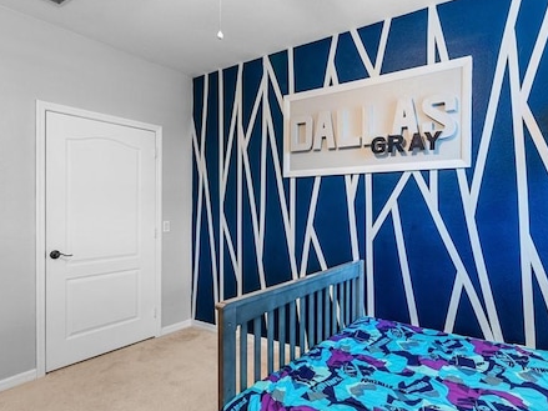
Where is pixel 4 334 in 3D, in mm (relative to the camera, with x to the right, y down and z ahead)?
(-1779, 850, 2762)

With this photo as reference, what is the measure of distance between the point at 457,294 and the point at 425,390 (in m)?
0.94

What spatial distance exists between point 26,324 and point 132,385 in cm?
88

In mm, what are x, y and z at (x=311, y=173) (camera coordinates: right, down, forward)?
(305, -260, 2936)

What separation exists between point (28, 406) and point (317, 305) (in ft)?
6.09

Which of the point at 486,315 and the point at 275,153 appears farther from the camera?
the point at 275,153

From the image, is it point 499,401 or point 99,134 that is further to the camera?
point 99,134

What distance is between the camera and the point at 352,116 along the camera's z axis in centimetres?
271

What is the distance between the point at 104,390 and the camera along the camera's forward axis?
8.73 feet

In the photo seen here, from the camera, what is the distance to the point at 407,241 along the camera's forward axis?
2.47 metres

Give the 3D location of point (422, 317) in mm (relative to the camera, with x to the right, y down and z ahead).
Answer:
(987, 739, 2424)

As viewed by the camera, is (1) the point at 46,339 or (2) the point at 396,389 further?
(1) the point at 46,339

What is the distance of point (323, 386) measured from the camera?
5.20ft

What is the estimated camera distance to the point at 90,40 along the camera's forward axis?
3123mm

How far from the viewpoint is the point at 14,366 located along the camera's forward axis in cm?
281

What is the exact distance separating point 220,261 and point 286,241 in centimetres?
83

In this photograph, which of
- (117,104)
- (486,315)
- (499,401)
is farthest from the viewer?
(117,104)

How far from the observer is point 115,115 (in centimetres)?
330

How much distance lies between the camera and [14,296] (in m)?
2.80

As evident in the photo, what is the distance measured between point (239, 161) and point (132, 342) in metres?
1.82

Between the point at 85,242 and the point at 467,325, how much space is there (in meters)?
2.84

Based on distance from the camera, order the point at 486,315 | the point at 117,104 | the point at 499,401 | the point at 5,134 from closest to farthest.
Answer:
the point at 499,401, the point at 486,315, the point at 5,134, the point at 117,104

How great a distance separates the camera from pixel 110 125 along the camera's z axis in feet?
10.7
